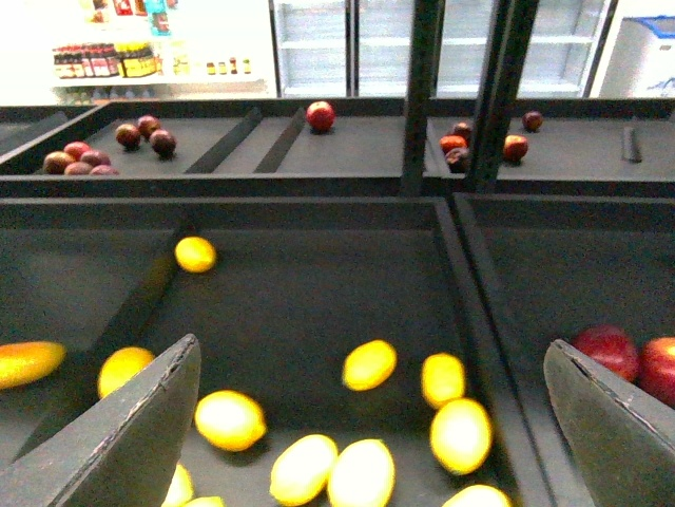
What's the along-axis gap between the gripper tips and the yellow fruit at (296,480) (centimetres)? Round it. ~19 cm
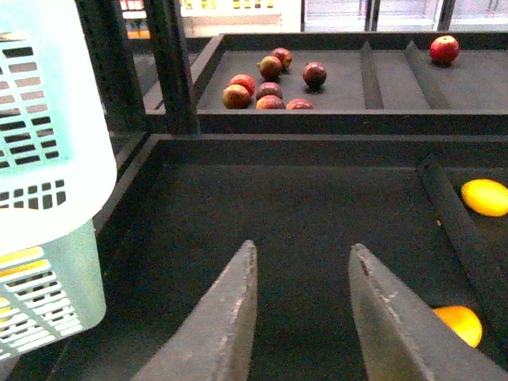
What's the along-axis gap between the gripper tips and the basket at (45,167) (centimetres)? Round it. ~28 cm
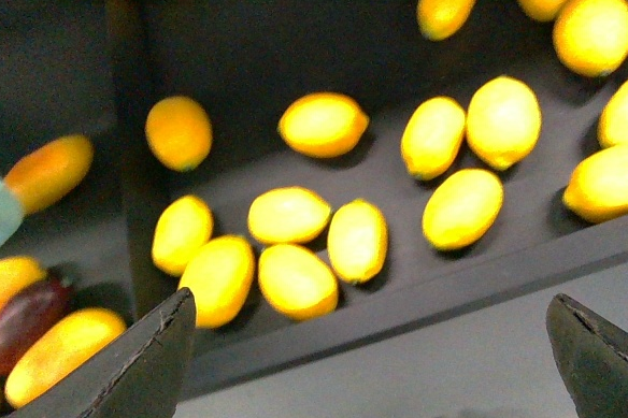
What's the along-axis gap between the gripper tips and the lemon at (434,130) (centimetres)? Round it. ~29 cm
